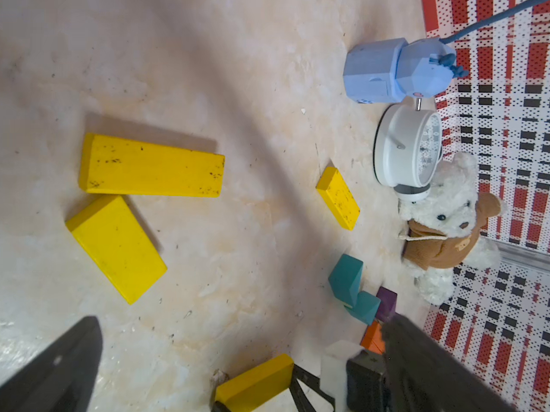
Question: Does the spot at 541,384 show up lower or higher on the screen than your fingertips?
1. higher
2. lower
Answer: 2

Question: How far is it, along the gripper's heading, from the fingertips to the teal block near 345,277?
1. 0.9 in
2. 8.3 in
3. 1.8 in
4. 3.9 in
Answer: 2

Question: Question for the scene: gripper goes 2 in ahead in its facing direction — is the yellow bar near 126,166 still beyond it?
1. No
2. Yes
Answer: 2

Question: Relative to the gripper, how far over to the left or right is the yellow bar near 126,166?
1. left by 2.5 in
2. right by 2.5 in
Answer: 1

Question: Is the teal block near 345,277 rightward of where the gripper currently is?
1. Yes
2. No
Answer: 1

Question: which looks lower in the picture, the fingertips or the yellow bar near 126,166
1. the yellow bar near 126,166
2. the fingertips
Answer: 2

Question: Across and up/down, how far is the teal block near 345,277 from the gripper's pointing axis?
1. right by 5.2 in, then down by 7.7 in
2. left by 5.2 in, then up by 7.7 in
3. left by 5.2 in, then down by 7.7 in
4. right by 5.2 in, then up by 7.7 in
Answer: 1

